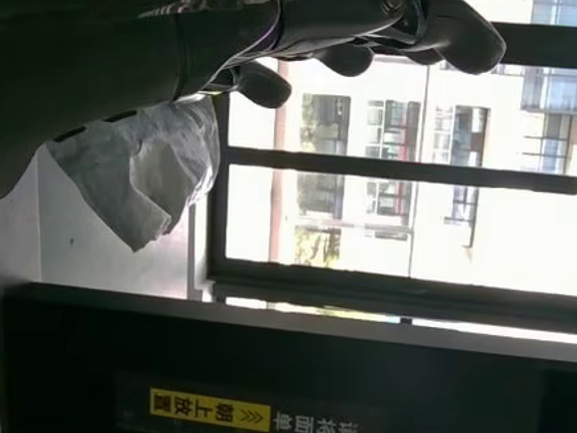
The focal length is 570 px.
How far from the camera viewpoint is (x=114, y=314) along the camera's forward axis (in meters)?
0.446

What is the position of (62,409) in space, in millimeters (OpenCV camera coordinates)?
(-175, 152, 471)

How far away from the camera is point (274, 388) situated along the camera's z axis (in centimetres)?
42.2

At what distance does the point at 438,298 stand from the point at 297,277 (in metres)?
0.669

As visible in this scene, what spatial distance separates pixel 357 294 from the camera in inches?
104.28

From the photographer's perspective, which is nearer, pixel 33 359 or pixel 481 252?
pixel 33 359

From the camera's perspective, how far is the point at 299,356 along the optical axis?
16.27 inches

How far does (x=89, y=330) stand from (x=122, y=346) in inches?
1.13

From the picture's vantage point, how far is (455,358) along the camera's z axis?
0.385 m

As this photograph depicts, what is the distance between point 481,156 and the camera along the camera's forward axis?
94.55 inches

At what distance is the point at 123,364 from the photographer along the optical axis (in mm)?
451

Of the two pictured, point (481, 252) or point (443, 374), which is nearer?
point (443, 374)

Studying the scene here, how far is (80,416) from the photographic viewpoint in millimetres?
468

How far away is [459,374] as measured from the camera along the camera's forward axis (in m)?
0.386

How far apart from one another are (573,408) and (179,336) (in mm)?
284

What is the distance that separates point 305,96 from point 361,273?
852mm

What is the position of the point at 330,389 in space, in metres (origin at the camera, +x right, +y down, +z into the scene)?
(0.031, 0.124, 0.411)

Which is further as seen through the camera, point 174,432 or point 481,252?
point 481,252

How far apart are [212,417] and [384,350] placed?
14.2 cm

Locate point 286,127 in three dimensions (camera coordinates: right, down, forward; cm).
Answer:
(-0.1, -40.5, 262.3)

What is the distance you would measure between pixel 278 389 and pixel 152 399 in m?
0.100
